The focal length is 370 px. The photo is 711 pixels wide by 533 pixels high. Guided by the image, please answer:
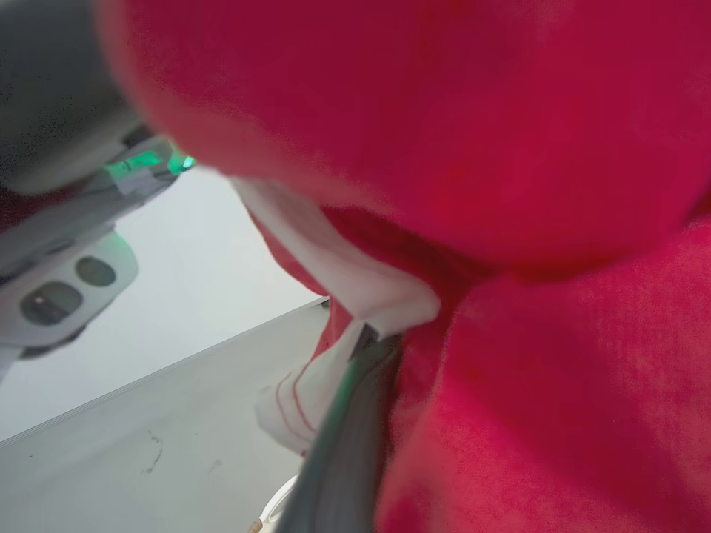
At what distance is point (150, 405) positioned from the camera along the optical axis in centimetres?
78.7

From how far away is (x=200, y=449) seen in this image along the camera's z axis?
695mm

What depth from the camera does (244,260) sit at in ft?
2.760

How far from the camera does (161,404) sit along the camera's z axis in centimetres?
79.1

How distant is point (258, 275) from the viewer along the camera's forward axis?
87.7 cm

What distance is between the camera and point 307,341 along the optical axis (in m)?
0.961

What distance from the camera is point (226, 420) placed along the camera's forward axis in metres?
0.753

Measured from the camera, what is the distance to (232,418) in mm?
756
